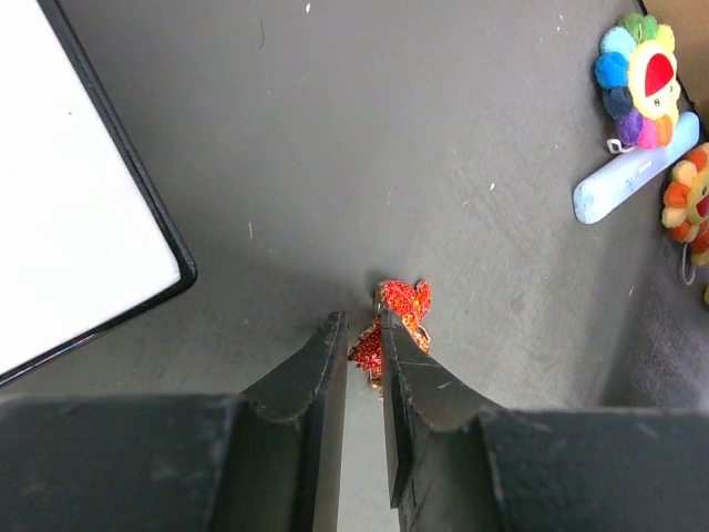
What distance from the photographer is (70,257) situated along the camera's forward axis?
0.273ft

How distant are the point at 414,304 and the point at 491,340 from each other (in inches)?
2.59

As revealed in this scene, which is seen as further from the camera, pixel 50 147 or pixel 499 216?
pixel 499 216

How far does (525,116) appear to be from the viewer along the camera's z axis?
0.644 feet

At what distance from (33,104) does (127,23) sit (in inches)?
1.49

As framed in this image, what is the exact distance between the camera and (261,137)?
0.127 metres

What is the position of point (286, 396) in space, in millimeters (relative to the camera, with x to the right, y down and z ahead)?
(-13, 23, 78)

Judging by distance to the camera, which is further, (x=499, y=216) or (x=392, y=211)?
(x=499, y=216)

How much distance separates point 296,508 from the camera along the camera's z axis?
0.061 metres

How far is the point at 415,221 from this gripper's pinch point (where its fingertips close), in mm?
46

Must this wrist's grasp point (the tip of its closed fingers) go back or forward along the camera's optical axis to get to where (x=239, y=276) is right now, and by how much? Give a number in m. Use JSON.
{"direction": "back", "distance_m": 0.019}

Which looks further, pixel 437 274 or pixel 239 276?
pixel 437 274

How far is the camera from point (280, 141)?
130 mm

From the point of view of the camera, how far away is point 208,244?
0.123 metres

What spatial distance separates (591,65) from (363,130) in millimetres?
150

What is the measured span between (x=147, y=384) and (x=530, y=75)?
19.5 cm

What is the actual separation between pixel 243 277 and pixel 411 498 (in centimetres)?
8.4

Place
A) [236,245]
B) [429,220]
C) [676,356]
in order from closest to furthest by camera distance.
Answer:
[236,245] → [429,220] → [676,356]

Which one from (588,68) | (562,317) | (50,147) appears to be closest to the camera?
(50,147)

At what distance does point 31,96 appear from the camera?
7.9 centimetres

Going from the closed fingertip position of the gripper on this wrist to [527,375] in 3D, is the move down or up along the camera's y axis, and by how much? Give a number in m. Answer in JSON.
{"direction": "down", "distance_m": 0.039}

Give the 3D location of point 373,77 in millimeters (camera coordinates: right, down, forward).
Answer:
(5, -64, 146)

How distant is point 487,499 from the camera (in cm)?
3.1

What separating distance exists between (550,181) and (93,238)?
20.0 cm

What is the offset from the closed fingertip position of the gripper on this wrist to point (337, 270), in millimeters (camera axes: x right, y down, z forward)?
(-9, -18, 1)

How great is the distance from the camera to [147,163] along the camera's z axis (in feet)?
0.363

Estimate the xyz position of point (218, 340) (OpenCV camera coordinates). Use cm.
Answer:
(-4.2, 2.2, 12.9)
